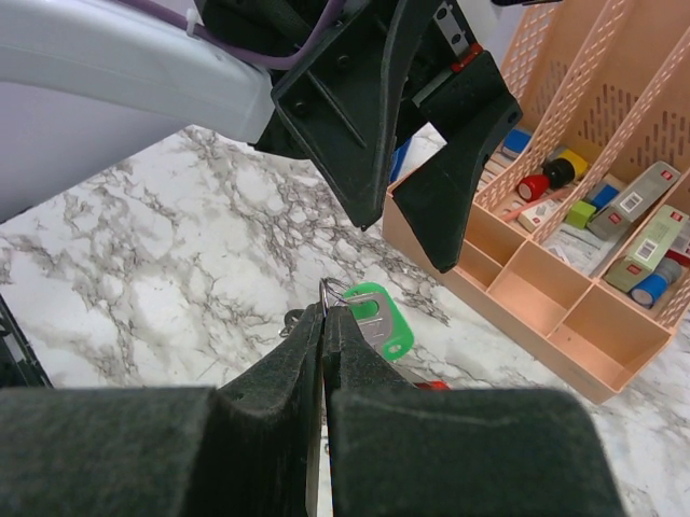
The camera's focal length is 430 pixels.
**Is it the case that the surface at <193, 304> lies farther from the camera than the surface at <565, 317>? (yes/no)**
yes

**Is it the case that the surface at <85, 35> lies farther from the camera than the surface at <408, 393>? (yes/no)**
yes

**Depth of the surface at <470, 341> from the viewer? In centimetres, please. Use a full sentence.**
The camera's distance to the surface at <470, 341> comes out to 49.6cm.

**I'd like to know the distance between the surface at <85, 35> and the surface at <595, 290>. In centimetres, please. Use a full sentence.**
The distance of the surface at <85, 35> from the surface at <595, 290> is about 47.6cm.

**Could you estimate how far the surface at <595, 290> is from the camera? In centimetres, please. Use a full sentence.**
From where the picture was taken, the surface at <595, 290> is about 43.7cm away.

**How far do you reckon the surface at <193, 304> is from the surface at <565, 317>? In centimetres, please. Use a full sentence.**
The straight-line distance between the surface at <193, 304> and the surface at <565, 317> is 43.0cm.

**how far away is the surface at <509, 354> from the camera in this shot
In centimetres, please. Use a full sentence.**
The surface at <509, 354> is at a depth of 48.6cm.

